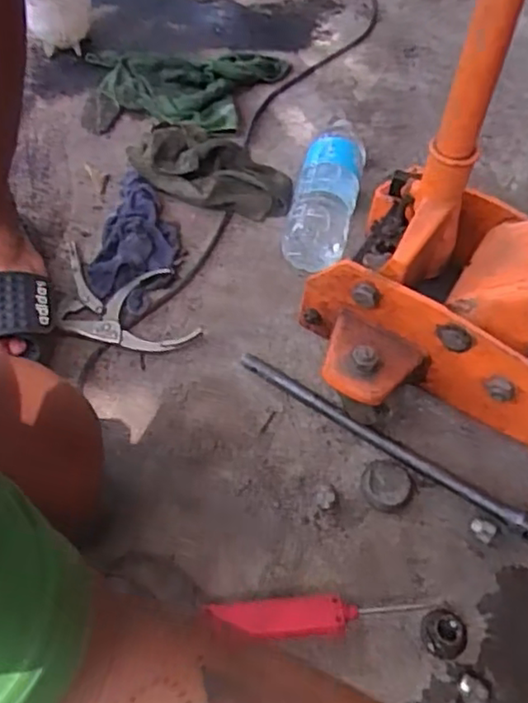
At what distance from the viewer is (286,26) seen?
3.693ft

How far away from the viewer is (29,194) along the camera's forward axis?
2.927 ft

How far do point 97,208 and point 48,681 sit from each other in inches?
29.25

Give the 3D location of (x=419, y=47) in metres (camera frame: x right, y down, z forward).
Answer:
(0.267, -0.525, 1.127)

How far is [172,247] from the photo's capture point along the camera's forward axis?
0.839 m

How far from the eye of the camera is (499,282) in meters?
0.627

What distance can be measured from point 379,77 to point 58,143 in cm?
53.2

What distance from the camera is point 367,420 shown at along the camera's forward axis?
0.709m

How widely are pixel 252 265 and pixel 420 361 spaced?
259 millimetres

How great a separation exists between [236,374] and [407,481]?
0.219 metres

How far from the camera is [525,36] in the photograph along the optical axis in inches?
45.41

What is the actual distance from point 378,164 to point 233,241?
253mm

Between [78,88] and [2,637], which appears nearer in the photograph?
[2,637]

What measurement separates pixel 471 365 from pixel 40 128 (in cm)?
72.1

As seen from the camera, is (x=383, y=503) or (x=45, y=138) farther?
(x=45, y=138)

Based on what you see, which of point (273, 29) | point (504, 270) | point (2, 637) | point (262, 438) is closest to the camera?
point (2, 637)

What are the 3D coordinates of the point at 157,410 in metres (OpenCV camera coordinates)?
(-0.118, 0.064, 0.734)

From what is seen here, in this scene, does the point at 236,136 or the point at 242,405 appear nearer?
the point at 242,405

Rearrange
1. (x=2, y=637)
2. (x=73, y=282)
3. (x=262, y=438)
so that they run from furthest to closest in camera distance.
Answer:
(x=73, y=282)
(x=262, y=438)
(x=2, y=637)

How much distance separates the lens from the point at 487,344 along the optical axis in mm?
637

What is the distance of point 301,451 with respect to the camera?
0.718 m

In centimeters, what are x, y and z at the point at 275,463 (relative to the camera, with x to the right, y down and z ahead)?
(1.1, 11.8, 70.8)

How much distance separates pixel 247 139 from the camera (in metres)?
0.979
